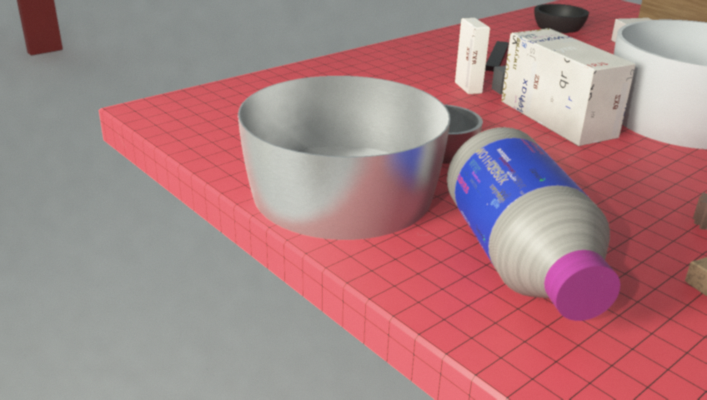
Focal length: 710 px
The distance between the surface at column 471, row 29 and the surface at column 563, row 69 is 4 in.
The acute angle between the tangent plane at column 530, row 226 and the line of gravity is 37°.
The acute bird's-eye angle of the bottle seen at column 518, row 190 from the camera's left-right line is 80°.
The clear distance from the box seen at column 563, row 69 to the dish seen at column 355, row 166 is 5 in.
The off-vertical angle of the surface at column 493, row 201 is 33°.
